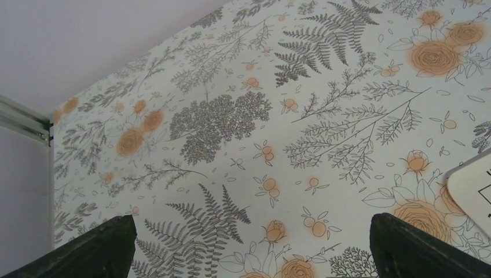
* **the flowered table cover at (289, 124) offset from gripper (L/R):** Right 0.042 m.
* **gripper advance needed to reach the flowered table cover:** 0.180 m.
